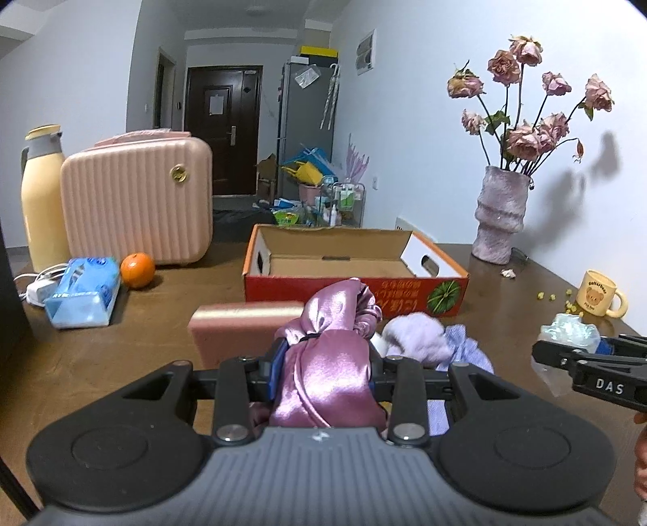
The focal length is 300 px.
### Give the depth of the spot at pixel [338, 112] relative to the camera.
8.9 ft.

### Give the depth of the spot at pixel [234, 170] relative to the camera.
14.8 ft.

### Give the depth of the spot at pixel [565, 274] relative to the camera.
2.1 ft.

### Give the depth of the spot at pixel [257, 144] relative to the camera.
14.4 ft.

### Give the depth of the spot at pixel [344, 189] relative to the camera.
6.7 ft.

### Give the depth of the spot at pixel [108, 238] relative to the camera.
1.5 ft.

